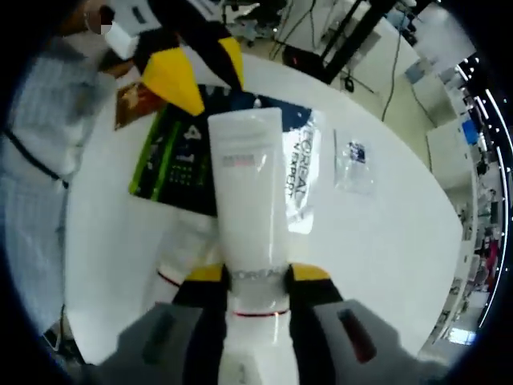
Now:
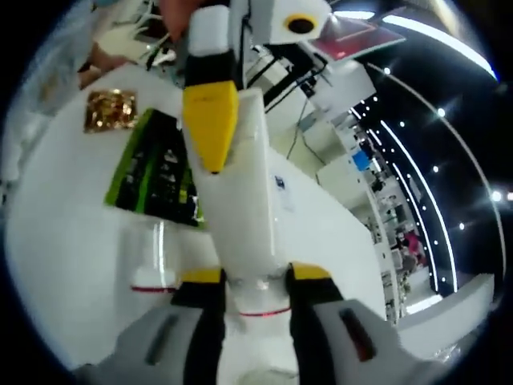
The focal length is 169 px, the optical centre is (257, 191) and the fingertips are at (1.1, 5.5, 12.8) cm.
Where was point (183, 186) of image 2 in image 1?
[203, 166]
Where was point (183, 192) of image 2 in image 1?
[202, 174]
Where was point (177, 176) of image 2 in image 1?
[197, 155]
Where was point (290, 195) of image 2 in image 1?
[372, 170]
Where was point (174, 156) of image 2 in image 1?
[197, 131]
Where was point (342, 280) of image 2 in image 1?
[403, 284]
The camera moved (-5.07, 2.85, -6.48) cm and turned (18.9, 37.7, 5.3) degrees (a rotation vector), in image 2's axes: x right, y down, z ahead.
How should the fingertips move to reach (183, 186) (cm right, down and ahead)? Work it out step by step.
Match in image 1: (203, 166)
Lens distortion: small
With the camera's turn undone = (203, 166) rotated by (-18.9, -37.7, -5.3) degrees = (7, 244)
Disparity in x = 7 − 183 = -176 px
Pixels from centre = 7 − 257 = -250 px
Depth = (focal length × move right − pixels from centre × move ahead) ÷ disparity = (169 × (-5.07) − (-250) × (-6.48)) ÷ (-176) = (-856.83 − 1620) ÷ (-176) = -2476.83 ÷ (-176) = 14.1 cm
Right of the camera ≈ -6.5 cm
Down from the camera ≈ -0.4 cm
Offset = (right, down, depth) − fingertips = (-6.5, -0.4, 14.1) − (1.1, 5.5, 12.8) = (-7.6, -5.9, 1.3) cm
Between the fingers? no
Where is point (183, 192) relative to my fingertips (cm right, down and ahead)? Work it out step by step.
Match in image 1: (202, 174)
Lens distortion: small
With the camera's turn undone = (202, 174) rotated by (-18.9, -37.7, -5.3) degrees = (1, 259)
Disparity in x = 1 − 183 = -182 px
Pixels from centre = 1 − 257 = -256 px
Depth = (focal length × move right − pixels from centre × move ahead) ÷ disparity = (169 × (-5.07) − (-256) × (-6.48)) ÷ (-182) = (-856.83 − 1658.88) ÷ (-182) = -2515.71 ÷ (-182) = 13.8 cm
Right of the camera ≈ -6.4 cm
Down from the camera ≈ 0.1 cm
Offset = (right, down, depth) − fingertips = (-6.4, 0.1, 13.8) − (1.1, 5.5, 12.8) = (-7.5, -5.4, 1.0) cm
Between the fingers? no
